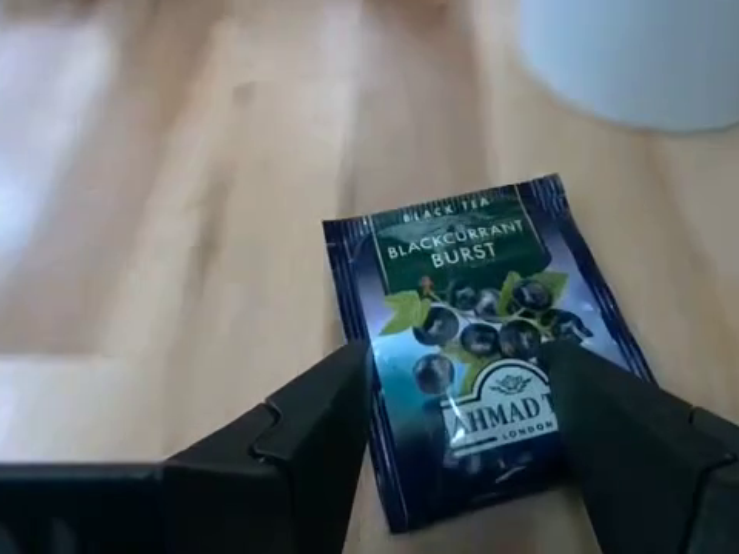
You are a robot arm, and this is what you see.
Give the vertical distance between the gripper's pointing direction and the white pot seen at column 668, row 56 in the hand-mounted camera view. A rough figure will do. up by 0.07m
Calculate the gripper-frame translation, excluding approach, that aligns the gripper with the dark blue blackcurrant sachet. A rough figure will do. right by 0.00m; up by 0.01m
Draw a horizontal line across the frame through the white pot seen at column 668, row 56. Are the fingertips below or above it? below
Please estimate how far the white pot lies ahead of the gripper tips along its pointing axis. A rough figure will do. 0.04m
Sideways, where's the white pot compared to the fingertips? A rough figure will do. right by 0.05m
